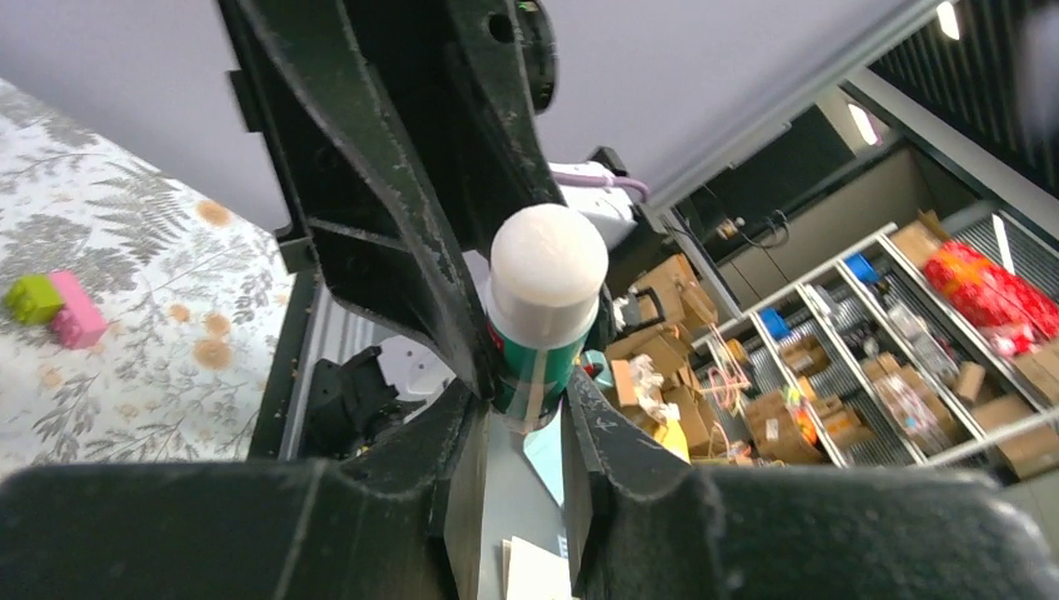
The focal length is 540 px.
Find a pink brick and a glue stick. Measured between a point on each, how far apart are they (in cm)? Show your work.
Pink brick: pixel (79, 324), depth ≈ 46.5 cm
Glue stick: pixel (550, 246), depth ≈ 8.4 cm
Gap in the image plane ≈ 40.1 cm
Depth gap = 46.5 - 8.4 = 38.1 cm
Total distance = √(gap in the image plane² + depth gap²) = √(40.1² + 38.1²) = 55.3 cm
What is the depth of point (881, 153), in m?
4.087
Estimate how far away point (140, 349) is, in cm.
52.4
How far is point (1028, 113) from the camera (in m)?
3.311
